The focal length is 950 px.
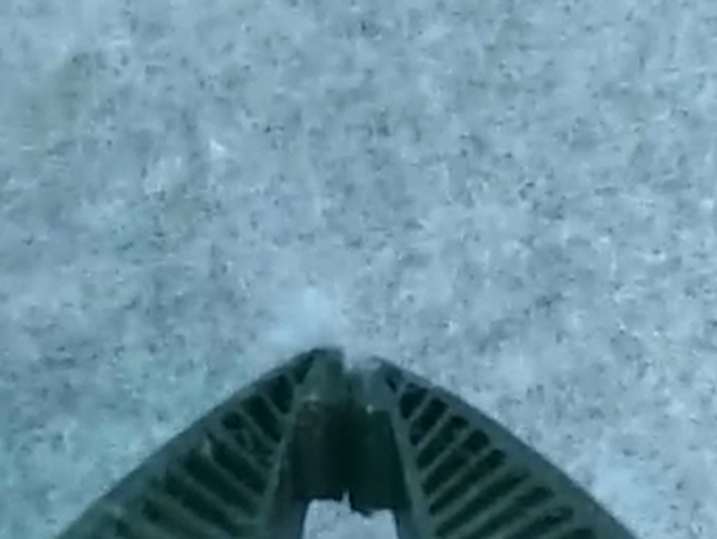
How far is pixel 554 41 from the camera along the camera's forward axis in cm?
15.2

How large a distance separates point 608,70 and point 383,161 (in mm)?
40

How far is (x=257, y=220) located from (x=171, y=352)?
24 millimetres

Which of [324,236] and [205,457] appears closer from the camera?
[205,457]

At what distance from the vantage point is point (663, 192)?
0.15 m

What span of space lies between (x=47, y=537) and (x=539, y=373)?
0.245 feet

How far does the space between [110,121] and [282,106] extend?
0.089ft

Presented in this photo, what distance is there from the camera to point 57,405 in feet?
0.48

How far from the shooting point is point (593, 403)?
143mm

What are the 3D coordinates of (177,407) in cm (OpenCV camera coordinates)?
(-2.7, 2.0, 14.5)

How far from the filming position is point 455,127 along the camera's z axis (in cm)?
15.0

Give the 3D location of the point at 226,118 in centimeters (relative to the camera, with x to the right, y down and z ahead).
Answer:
(-2.1, -2.4, 15.1)

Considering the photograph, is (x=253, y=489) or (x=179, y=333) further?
(x=179, y=333)

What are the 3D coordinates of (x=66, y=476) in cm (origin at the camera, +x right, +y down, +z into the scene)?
(-4.2, 3.0, 14.4)

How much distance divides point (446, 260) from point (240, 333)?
33mm

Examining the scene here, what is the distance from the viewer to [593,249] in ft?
0.48

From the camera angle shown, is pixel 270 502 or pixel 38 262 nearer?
pixel 270 502

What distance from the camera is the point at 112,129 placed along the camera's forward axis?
151mm

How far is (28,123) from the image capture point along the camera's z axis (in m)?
0.15

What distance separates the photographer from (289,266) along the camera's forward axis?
147 mm

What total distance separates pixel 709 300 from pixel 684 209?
0.01 meters
